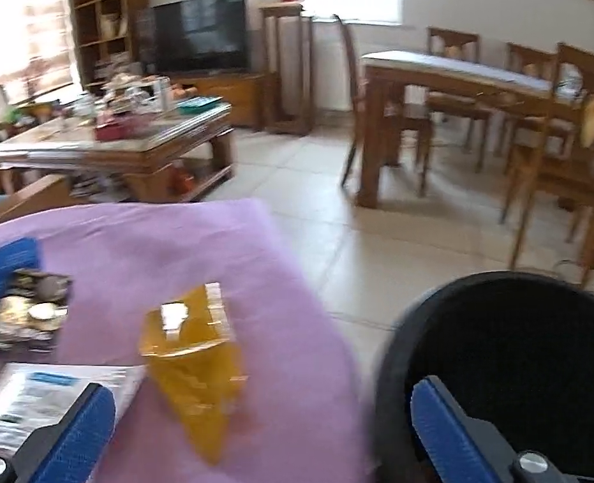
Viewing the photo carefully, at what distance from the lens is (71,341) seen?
0.238 meters

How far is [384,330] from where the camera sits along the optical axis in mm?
1238

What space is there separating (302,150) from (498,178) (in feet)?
4.498

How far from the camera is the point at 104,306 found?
27.1cm

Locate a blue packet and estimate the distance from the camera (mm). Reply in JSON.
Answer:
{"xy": [4, 260], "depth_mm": 265}

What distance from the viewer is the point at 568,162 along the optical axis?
1.331m

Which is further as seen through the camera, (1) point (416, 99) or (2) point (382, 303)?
(1) point (416, 99)

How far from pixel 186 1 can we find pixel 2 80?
1.877 m

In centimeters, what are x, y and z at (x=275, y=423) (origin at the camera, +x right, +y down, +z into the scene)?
(-1.0, 9.4, 18.9)

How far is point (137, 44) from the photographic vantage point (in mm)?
3336

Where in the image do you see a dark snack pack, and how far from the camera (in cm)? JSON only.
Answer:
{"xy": [32, 321], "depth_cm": 24.5}

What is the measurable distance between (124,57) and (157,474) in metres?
4.129

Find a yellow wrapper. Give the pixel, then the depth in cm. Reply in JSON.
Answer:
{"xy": [201, 369], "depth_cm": 18.8}

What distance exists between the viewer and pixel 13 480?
2.06 inches

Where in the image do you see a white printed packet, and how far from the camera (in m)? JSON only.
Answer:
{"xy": [48, 404], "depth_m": 0.171}

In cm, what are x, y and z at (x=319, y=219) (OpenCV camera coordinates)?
(10.9, -10.7, 187.4)

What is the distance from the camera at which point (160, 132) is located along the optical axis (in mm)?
1712

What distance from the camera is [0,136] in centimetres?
228.7

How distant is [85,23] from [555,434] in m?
4.689

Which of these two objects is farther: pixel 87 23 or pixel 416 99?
pixel 87 23

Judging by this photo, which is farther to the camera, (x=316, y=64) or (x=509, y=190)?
(x=316, y=64)
